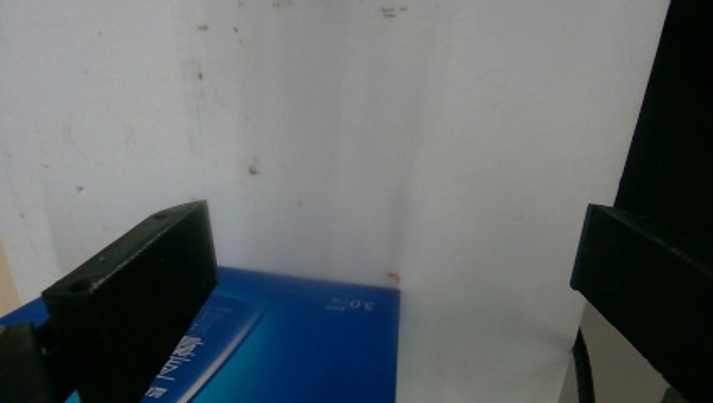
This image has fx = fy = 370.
<question>From where the camera is, is the blue box at (311, 345) the more distant one compared to the spot at pixel (244, 141)? Write 1 for yes and 0 for no.</question>
<answer>0</answer>
<question>What depth does the camera see the spot at pixel (453, 69) at in cm?</question>
<answer>23.5 cm.</answer>
<question>What's the depth to the spot at pixel (404, 141) in cm?</question>
<answer>25.4 cm.</answer>
<question>Less than 40 cm from the camera: is that where the spot at pixel (419, 96) is? Write 1 for yes and 0 for no.</question>
<answer>1</answer>
